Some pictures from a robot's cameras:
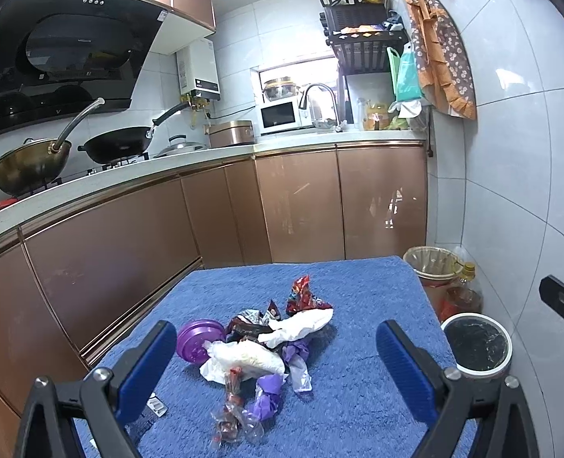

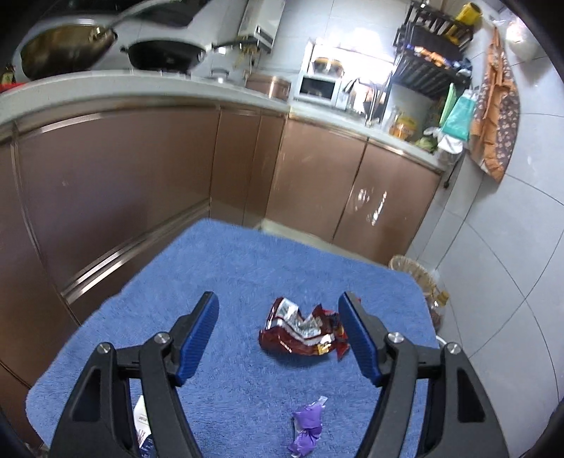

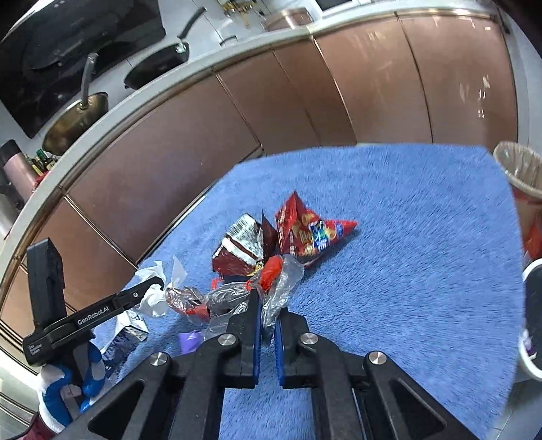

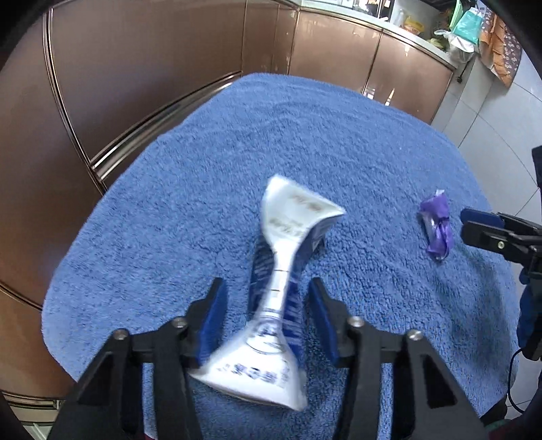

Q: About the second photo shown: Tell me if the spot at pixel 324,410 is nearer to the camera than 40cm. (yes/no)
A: yes
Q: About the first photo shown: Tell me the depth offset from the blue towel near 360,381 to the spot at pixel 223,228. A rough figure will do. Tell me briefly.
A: Around 77cm deeper.
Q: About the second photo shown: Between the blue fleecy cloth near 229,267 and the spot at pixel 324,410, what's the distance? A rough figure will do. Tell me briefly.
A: Straight line: 29cm.
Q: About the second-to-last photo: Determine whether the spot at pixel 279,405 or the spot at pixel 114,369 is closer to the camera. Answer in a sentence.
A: That's the spot at pixel 279,405.
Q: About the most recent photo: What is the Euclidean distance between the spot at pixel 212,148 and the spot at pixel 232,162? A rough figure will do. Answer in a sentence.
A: It's about 3cm.
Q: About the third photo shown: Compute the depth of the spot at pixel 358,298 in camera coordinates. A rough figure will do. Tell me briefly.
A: Around 17cm.
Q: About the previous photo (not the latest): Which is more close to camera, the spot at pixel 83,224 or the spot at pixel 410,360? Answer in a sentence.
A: It looks like the spot at pixel 410,360 is nearer.
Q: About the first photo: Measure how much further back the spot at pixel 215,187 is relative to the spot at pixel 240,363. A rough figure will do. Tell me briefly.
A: Approximately 71cm.
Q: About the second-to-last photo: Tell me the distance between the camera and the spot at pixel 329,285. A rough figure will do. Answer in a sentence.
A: I'd estimate 20cm.
